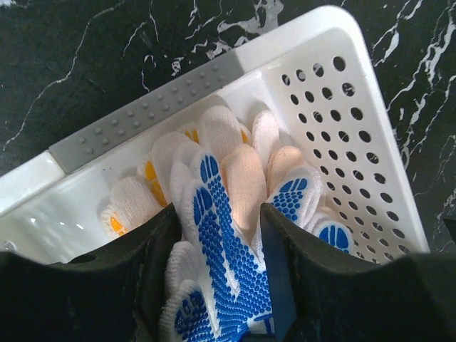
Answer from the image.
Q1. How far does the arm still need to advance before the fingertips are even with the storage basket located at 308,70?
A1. 79 mm

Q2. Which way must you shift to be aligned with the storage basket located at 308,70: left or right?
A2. right

